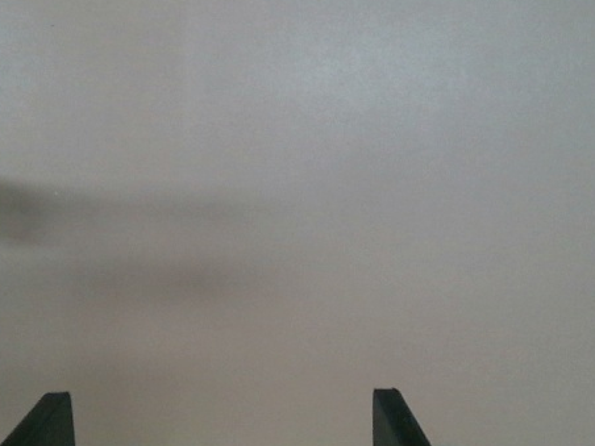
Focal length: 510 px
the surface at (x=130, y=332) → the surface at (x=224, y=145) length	27.1 centimeters
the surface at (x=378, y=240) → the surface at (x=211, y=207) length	21.0 centimeters
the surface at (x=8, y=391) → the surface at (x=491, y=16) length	76.9 centimeters
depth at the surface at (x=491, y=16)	59.4 centimeters
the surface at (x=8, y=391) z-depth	65.7 centimeters
